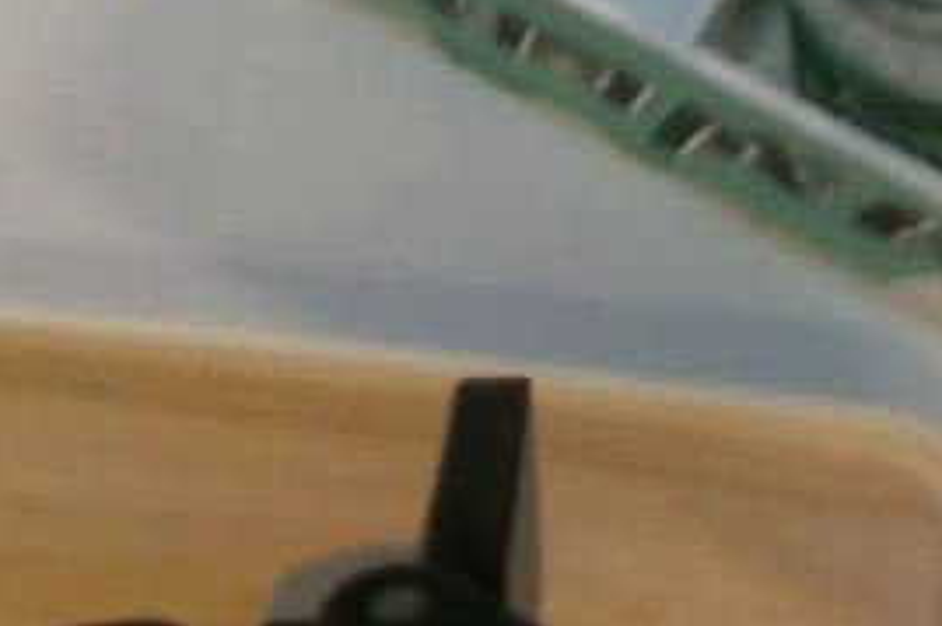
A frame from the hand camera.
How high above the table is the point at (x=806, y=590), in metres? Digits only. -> 0.000
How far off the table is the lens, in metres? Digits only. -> 0.409
